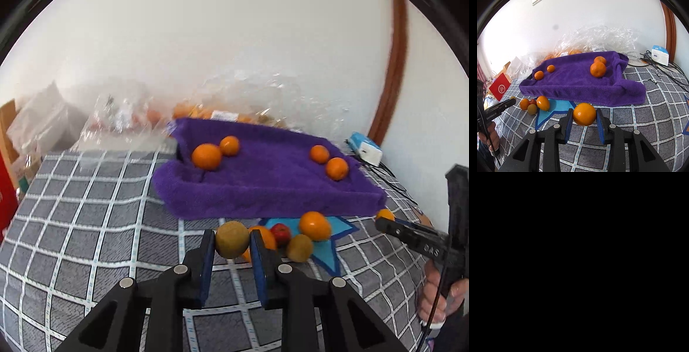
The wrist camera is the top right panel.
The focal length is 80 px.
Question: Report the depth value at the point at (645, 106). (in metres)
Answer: About 0.124 metres.

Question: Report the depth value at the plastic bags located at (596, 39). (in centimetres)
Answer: About 34.0 centimetres.

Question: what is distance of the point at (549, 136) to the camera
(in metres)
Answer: About 0.060 metres.

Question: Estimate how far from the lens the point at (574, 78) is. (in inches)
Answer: About 9.3 inches.

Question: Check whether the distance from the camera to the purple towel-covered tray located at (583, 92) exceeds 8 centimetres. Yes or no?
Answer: Yes.

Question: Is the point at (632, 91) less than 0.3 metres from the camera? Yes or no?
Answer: Yes.

